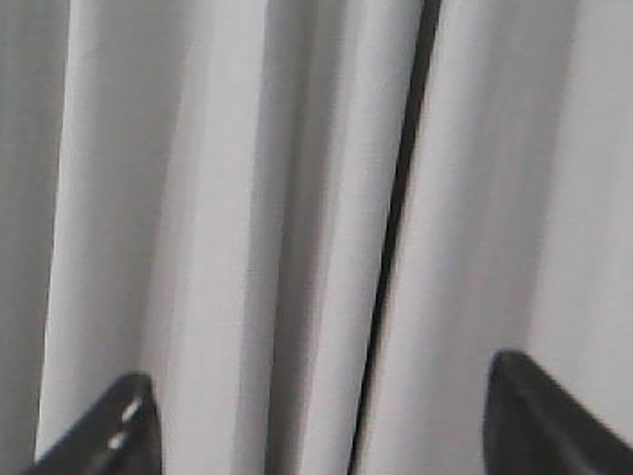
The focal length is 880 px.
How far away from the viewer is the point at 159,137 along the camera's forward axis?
2.298 ft

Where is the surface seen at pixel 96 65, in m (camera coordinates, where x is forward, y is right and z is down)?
(0.655, -0.164, -0.128)

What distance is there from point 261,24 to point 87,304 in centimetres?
25.4

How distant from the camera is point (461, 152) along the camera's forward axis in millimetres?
641

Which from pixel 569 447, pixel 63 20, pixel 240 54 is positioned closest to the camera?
pixel 569 447

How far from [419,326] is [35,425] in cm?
33.7

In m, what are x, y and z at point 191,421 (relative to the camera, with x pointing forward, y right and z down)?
(0.690, -0.096, 0.141)

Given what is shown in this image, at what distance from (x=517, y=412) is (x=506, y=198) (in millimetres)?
591

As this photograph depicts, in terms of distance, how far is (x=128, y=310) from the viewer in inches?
28.00

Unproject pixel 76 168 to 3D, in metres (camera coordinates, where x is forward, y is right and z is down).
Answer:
(0.663, -0.180, -0.052)

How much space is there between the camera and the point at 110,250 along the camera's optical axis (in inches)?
27.25

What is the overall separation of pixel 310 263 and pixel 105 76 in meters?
0.211

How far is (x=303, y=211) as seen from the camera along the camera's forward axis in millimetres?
684

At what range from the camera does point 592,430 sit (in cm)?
9.2

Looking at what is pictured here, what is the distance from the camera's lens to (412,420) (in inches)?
26.24

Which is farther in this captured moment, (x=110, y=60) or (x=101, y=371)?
(x=101, y=371)

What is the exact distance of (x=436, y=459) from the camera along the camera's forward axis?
68.2cm

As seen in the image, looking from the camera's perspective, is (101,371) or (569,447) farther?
(101,371)

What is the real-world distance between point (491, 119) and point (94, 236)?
314 mm

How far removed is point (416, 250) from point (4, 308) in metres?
0.341

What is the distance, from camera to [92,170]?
0.670 metres

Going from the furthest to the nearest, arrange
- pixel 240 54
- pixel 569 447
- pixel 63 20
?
pixel 63 20 > pixel 240 54 > pixel 569 447

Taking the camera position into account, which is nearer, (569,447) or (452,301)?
(569,447)
